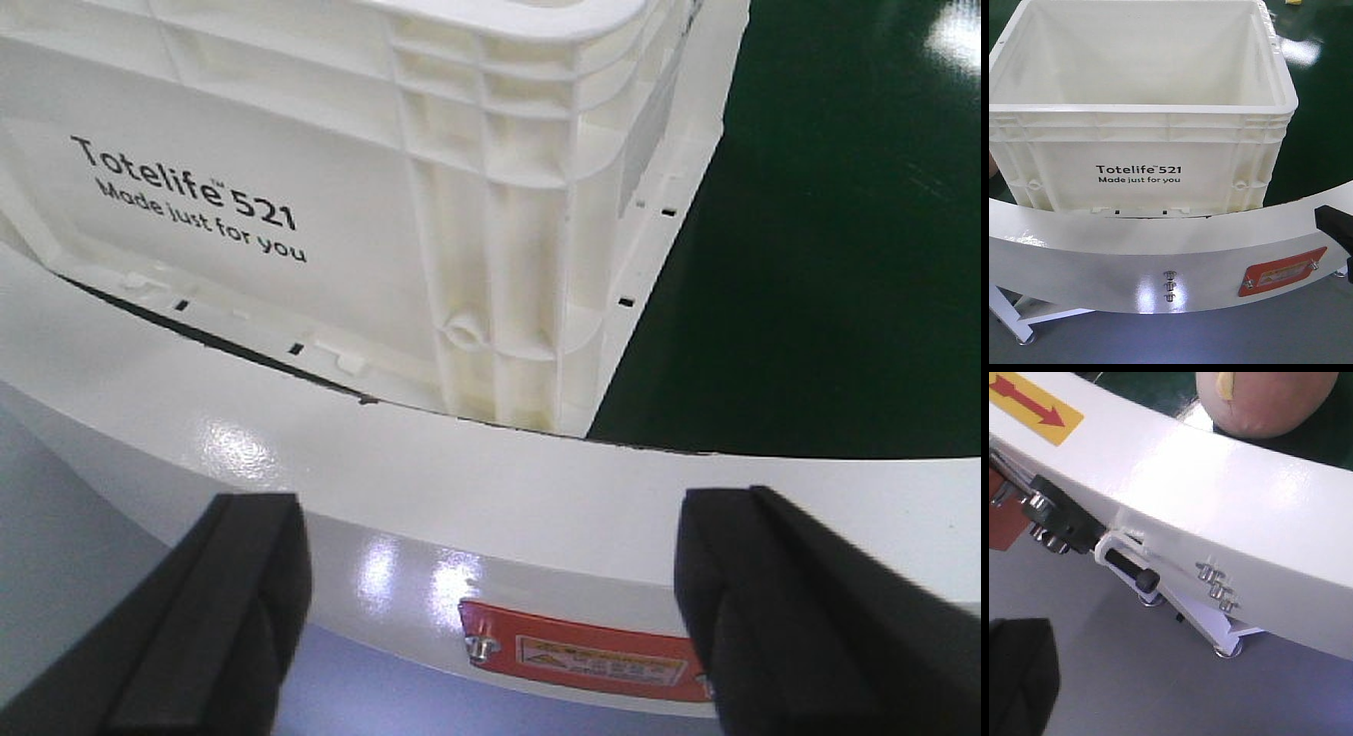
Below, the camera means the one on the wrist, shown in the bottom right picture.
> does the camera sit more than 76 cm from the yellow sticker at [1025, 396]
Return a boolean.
False
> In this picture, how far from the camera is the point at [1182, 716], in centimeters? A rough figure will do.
103
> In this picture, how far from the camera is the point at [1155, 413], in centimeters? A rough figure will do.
29
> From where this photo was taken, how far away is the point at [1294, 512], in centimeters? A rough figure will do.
25
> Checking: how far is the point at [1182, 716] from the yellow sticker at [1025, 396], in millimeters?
830
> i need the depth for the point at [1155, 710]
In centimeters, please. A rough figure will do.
105
